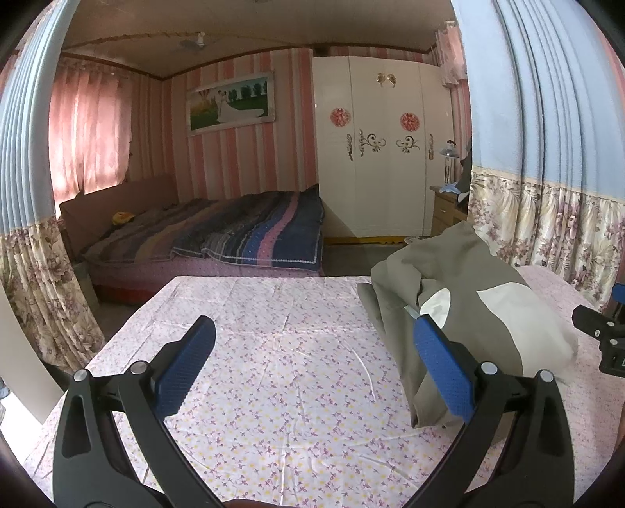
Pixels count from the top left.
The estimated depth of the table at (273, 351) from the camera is 0.321 m.
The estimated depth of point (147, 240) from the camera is 1.543 m.
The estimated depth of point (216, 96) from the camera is 2.660 m.
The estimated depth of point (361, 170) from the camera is 2.445 m.
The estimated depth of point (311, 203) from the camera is 2.323 m.
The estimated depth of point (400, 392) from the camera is 0.234 m.
